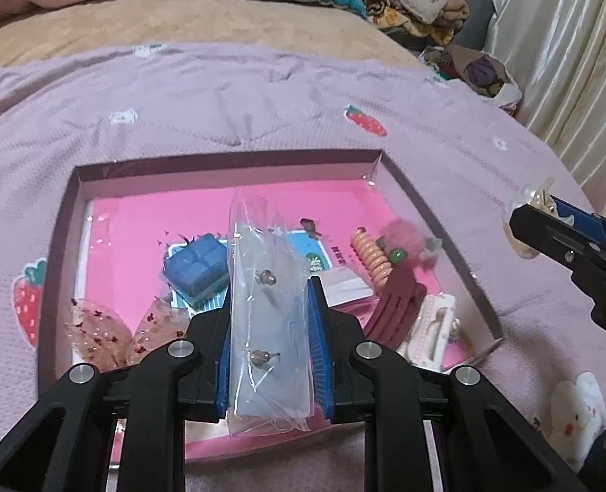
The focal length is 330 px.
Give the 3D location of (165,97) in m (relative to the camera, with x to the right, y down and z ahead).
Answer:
(-0.168, -0.182, 0.349)

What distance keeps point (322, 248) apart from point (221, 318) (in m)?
0.183

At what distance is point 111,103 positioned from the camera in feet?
1.053

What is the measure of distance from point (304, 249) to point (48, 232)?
0.709ft

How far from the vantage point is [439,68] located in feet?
4.357

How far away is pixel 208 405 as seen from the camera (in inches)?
2.68

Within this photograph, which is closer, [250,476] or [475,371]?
[475,371]

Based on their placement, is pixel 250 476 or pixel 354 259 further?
pixel 354 259

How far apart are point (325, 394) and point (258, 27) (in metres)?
0.789

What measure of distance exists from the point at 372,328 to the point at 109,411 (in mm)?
180

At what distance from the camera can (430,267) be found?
0.933ft

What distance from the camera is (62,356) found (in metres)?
0.155

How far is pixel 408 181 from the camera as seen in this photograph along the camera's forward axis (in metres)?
0.305

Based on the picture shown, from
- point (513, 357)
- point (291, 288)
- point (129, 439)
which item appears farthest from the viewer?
point (513, 357)

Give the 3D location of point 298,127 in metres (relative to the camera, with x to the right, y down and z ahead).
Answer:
(-0.004, -0.140, 0.371)

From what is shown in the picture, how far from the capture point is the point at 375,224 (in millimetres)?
307

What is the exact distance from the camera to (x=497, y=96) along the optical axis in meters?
1.234

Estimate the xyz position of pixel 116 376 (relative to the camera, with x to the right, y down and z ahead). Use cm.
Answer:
(-4.8, 3.6, 7.1)

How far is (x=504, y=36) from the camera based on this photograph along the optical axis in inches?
51.20

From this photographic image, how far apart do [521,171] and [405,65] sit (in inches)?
15.49

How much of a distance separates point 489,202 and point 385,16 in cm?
143.2

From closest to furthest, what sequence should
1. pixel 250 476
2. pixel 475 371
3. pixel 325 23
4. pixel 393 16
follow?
pixel 475 371
pixel 250 476
pixel 325 23
pixel 393 16

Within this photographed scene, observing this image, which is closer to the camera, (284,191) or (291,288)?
(291,288)
